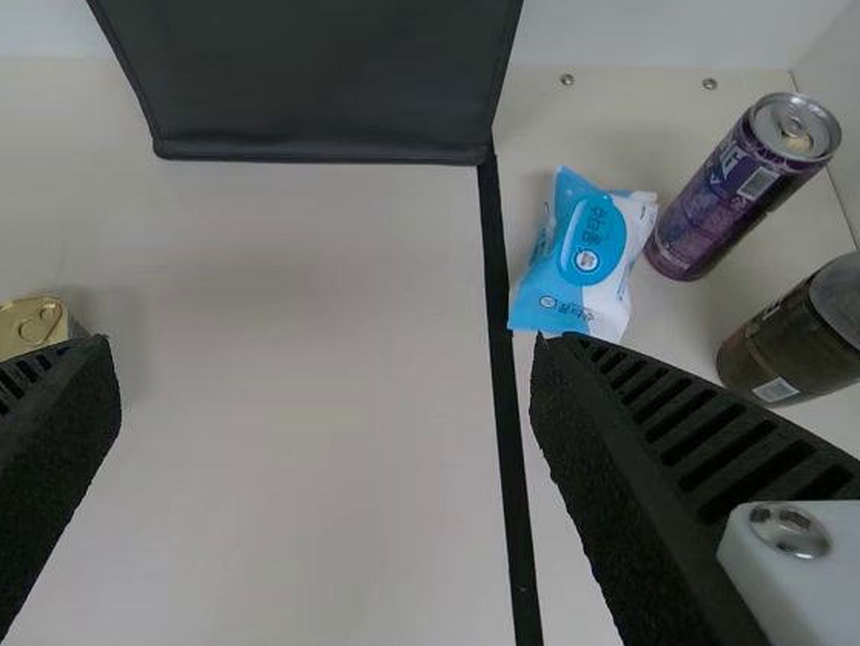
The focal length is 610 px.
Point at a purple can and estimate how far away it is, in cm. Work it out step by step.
Location: (740, 188)
Edges: (711, 156), (765, 215)
Size in pixels = √((765 - 711)² + (215 - 156)²) = 80 px
Physical size ≈ 5.4 cm
Depth = focal length · physical size / size in pixels = 610 · 5.4 / 80 = 41.2 cm
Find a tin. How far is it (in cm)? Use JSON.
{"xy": [30, 330], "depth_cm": 42.1}
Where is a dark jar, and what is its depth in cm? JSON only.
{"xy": [799, 336], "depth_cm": 38.0}
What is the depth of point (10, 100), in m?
0.569
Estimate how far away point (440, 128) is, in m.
0.515
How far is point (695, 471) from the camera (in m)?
0.076
